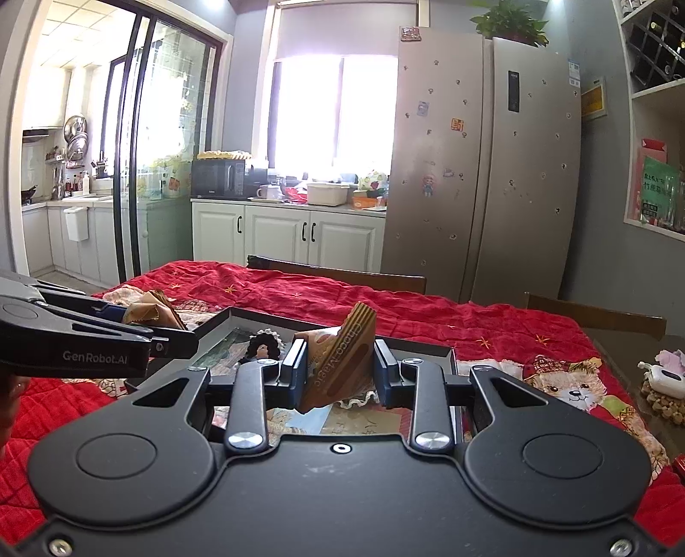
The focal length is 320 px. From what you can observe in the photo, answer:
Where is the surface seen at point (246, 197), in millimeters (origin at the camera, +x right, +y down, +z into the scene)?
(-617, -473, 2005)

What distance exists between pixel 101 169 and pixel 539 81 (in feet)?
13.166

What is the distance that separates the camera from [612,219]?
0.948 meters

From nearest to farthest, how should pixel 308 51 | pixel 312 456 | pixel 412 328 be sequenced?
pixel 312 456, pixel 412 328, pixel 308 51

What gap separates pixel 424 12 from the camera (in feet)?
5.396

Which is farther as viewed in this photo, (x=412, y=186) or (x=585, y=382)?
(x=412, y=186)

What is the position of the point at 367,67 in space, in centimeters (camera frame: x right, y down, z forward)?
(19.6, -145.0, 195.3)

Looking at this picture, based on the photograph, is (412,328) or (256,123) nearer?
(412,328)

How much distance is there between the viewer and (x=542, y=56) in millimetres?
1021

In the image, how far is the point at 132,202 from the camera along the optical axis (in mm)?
1619

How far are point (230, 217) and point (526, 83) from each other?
1886mm

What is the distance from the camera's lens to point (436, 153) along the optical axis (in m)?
1.287

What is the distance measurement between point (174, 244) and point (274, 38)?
179.5cm

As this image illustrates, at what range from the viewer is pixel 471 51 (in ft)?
3.644

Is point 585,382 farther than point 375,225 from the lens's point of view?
No

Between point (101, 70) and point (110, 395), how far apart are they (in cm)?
429.1

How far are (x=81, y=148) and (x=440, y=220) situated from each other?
12.854 feet

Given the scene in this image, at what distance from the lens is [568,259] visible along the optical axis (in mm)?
1311

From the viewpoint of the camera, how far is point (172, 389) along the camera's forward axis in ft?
0.243

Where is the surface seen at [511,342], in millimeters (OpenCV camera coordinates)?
(279, 118, 458)

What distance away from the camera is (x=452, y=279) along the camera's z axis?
141.5 centimetres

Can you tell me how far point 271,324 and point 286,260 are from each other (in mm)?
1568

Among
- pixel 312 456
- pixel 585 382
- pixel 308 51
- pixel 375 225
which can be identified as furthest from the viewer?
pixel 308 51
